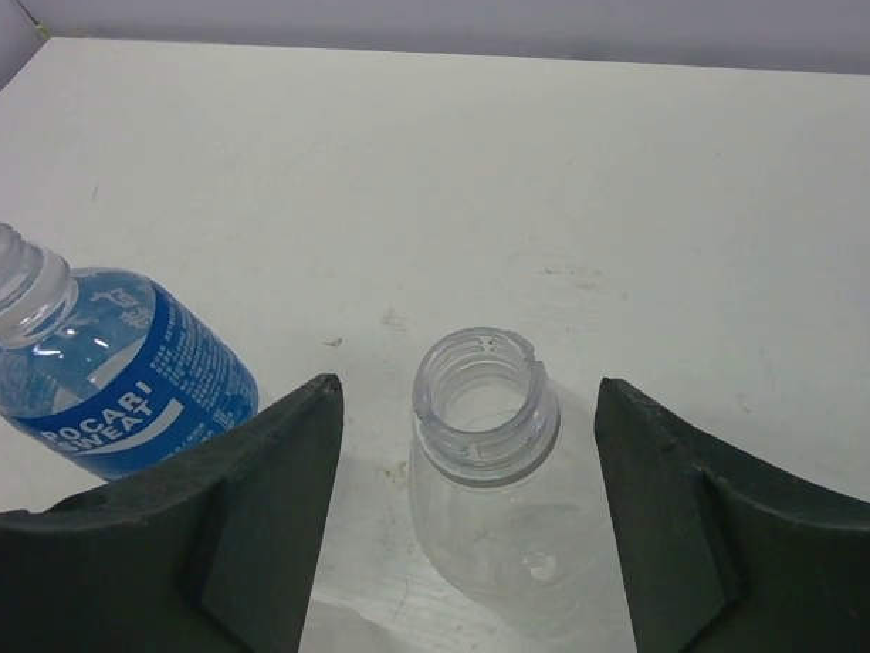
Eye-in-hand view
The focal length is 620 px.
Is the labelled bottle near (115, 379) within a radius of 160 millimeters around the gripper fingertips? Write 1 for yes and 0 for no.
1
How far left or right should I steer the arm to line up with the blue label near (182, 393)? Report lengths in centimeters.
left 9.7 centimeters
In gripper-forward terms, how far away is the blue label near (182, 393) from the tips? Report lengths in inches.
1.2 inches
